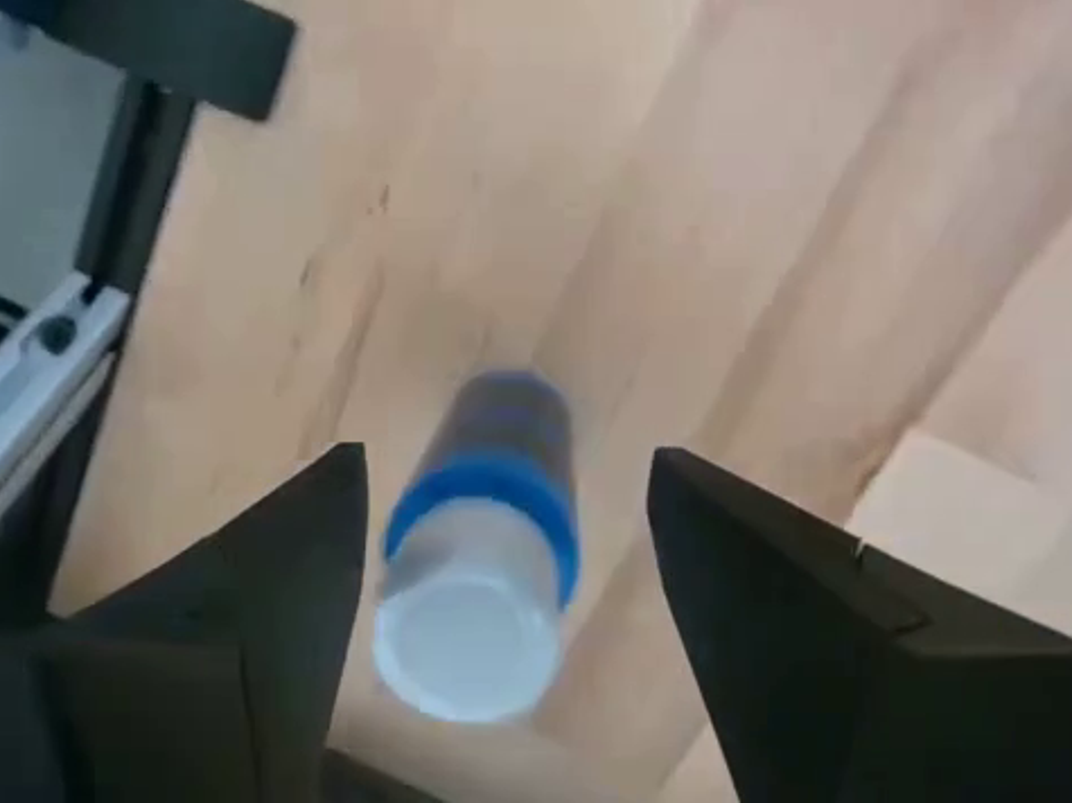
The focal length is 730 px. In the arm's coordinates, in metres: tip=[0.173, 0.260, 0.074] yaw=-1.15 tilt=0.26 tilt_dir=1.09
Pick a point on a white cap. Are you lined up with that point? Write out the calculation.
White cap: at (479, 553)
Spot straight below the gripper: (520, 524)
Offset right in the image ~ -0.004 m
Offset up in the image ~ 0.002 m
Image right, in the arm's axes = (cos(yaw), sin(yaw)) = (cos(-1.15), sin(-1.15)) = (0.408, -0.913)
Image up, in the arm's axes = (-sin(yaw), cos(yaw)) = (0.913, 0.408)
Move = offset right * image right + offset up * image up = -0.004 * (0.408, -0.913) + 0.002 * (0.913, 0.408) = (0.000, 0.004) m
Goal = tip + move = (0.173, 0.260) + (0.000, 0.004) = (0.173, 0.264) m
Distance to move = sqrt(0.000**2 + 0.004**2) = 0.004 m
Lined up (within 0.02 m)? 0.004 < 0.02, so yes
